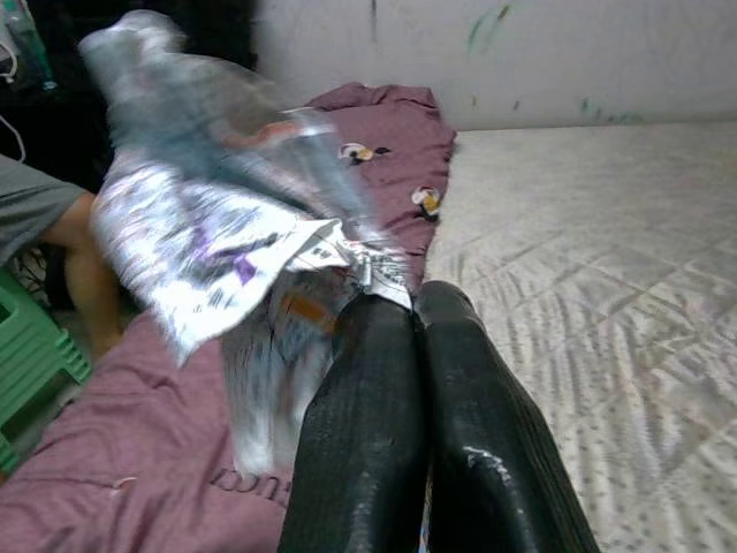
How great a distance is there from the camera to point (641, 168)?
1006 mm

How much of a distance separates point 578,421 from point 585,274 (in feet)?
0.947

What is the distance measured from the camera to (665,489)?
0.443 meters

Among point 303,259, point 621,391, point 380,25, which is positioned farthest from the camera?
point 380,25

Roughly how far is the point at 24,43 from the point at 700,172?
1.592 meters

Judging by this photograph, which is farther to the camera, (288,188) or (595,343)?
(595,343)

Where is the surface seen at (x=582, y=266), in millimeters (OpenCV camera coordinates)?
(343, -13, 745)

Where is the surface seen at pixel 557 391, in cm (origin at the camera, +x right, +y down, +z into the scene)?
(22.4, 13.6, 54.9)

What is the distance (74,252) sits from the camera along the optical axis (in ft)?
3.273

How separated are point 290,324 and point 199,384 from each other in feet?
1.705

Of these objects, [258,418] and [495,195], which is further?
[495,195]

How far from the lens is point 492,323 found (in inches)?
25.89

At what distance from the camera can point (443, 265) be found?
792 millimetres

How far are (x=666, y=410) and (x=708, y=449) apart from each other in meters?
0.052

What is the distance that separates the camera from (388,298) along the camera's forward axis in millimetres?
86

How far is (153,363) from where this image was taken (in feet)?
2.036

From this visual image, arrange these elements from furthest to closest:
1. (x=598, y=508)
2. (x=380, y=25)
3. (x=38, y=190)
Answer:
(x=380, y=25)
(x=38, y=190)
(x=598, y=508)

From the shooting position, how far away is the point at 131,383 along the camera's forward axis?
0.595 meters

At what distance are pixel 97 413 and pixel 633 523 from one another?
58.6 cm

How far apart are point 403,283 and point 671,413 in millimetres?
550

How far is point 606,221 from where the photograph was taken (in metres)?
0.849

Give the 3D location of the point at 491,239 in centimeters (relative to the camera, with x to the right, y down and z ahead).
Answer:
(22.3, -6.5, 84.3)
